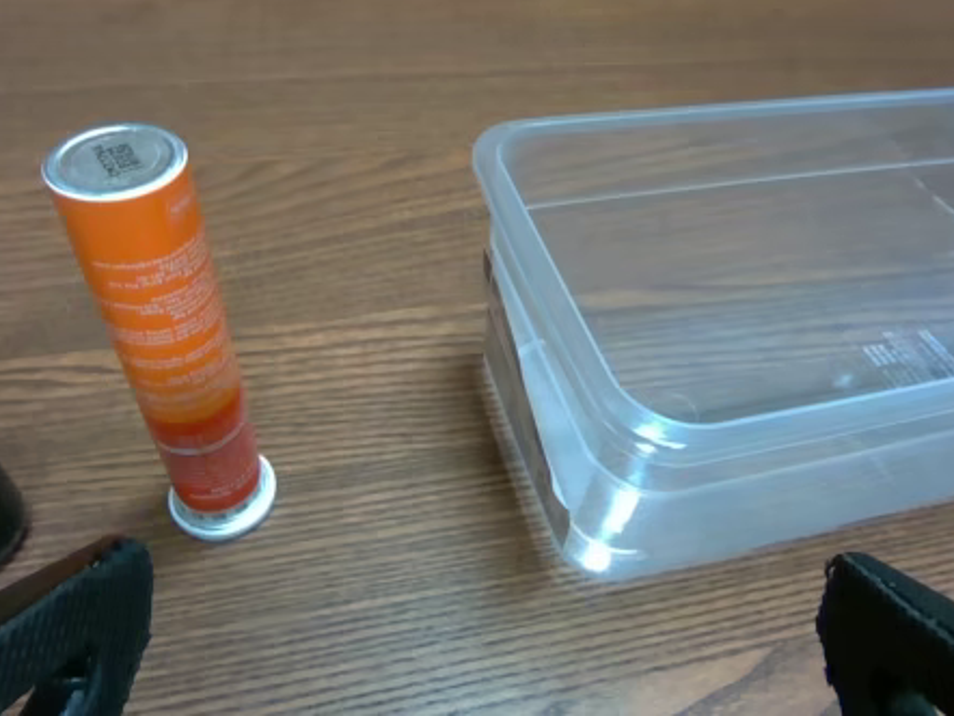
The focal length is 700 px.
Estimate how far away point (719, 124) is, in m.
0.262
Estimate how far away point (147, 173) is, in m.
0.139
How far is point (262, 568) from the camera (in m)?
0.223
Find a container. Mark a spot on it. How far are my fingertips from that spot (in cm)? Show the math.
Where the fingertips would meet: at (478, 578), depth ≈ 9.5 cm
Container: at (823, 307), depth ≈ 33.2 cm
Forward = object depth - fingertip depth = 33.2 - 9.5 = 23.7 cm
Right of the fingertips ≈ 16.2 cm
Down from the fingertips ≈ -4.5 cm
Straight-line distance = √(forward² + right² + down²) = √(23.7² + 16.2² + (-4.5)²) = 29.1 cm
